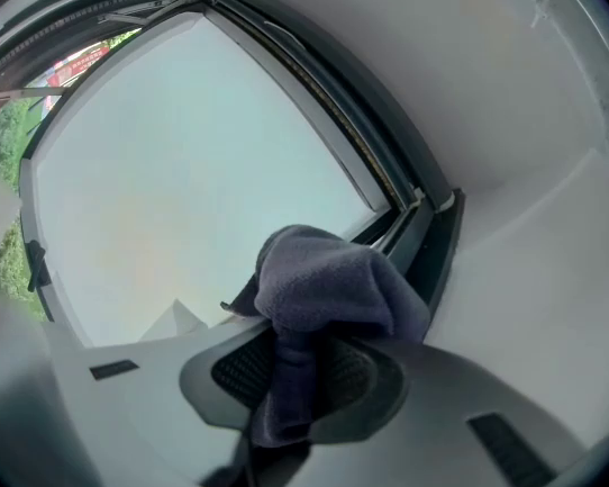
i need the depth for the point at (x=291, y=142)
28.0 centimeters
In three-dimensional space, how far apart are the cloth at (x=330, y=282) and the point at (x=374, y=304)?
2.6 centimeters
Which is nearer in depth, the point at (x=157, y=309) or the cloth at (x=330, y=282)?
the cloth at (x=330, y=282)
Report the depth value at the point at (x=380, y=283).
8.3 centimeters
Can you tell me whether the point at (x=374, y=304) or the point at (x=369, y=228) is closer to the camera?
the point at (x=374, y=304)
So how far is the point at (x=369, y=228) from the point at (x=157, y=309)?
40.6 centimeters
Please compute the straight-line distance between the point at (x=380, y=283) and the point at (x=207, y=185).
29.5 centimeters
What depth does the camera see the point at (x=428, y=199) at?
20.9 centimeters
